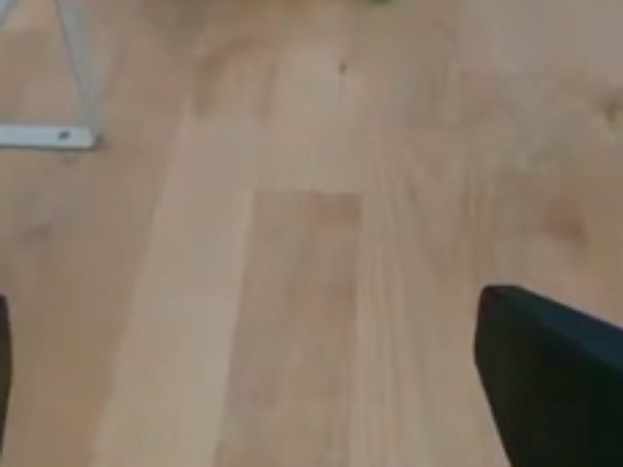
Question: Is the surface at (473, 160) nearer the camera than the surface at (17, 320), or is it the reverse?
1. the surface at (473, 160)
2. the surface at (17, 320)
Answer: 2

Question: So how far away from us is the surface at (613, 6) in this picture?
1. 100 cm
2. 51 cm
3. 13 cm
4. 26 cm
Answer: 2

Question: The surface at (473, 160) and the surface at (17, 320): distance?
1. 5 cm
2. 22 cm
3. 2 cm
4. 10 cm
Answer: 2

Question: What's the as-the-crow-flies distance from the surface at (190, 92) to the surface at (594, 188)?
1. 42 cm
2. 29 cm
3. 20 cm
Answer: 3

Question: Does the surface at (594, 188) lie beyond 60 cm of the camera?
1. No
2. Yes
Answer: 1

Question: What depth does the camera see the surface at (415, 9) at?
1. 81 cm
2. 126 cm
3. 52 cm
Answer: 3

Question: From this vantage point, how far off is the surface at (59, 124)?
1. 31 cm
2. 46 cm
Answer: 2

